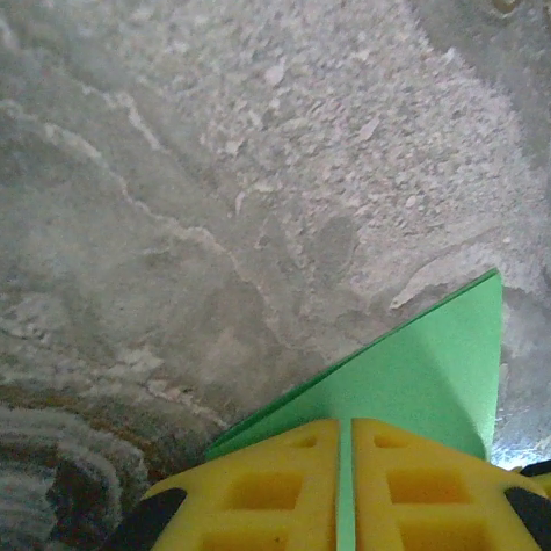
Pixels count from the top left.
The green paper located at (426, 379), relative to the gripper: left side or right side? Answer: right
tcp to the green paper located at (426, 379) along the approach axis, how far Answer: about 28 millimetres
